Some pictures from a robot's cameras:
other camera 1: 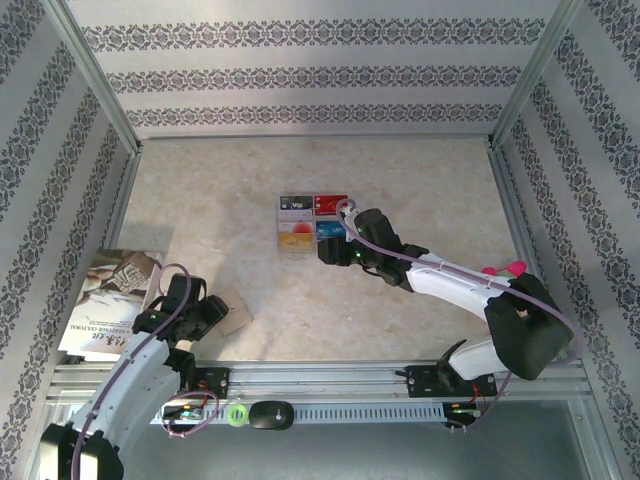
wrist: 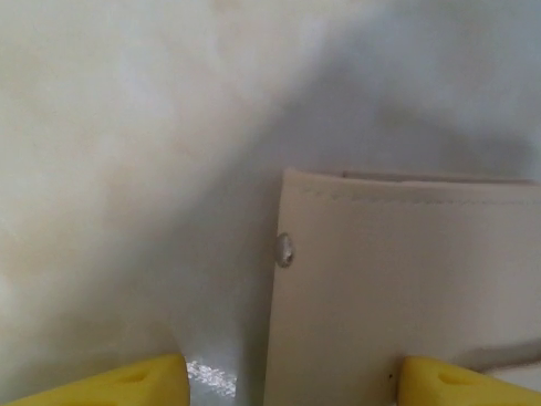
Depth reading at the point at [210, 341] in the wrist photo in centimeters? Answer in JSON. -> {"result_cm": 9}
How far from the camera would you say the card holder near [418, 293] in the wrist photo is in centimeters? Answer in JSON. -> {"result_cm": 9}
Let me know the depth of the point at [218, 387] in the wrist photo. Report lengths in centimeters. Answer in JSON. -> {"result_cm": 10}
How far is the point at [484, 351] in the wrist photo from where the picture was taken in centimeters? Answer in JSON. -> {"result_cm": 10}
